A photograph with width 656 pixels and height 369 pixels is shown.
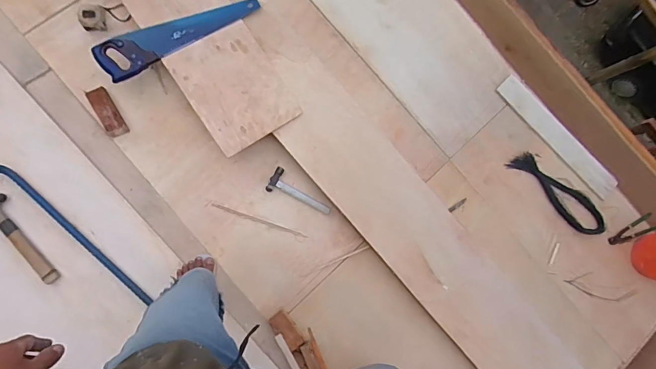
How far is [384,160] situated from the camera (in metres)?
1.286

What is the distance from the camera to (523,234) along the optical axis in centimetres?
152.5

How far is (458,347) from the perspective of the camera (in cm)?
136.7

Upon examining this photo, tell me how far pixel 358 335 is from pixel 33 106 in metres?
1.299

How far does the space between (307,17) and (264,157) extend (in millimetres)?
559

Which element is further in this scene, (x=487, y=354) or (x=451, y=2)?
(x=451, y=2)

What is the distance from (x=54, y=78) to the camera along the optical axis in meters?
1.280

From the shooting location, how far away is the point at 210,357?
49.7cm

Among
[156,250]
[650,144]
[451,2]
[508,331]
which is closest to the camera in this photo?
[156,250]

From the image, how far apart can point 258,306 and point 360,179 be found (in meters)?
0.548

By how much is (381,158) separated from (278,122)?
0.358m

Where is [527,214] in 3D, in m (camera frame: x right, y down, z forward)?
(0.768, 0.114, 1.520)

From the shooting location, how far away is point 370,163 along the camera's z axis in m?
1.295

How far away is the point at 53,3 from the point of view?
131.9 centimetres

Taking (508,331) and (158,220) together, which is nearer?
(158,220)

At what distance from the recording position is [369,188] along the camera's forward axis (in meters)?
1.315

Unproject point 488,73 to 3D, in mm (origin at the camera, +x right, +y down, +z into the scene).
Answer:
(630, -435, 1546)

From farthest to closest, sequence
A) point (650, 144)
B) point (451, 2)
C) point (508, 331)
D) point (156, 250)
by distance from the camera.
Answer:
point (650, 144)
point (451, 2)
point (508, 331)
point (156, 250)

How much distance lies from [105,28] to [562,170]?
5.737 ft

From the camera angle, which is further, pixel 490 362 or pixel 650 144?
pixel 650 144

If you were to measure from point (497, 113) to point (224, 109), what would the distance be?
101.5 centimetres

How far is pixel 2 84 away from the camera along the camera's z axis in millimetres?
1230

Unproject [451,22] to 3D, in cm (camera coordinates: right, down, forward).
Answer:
(48.4, -63.7, 155.5)
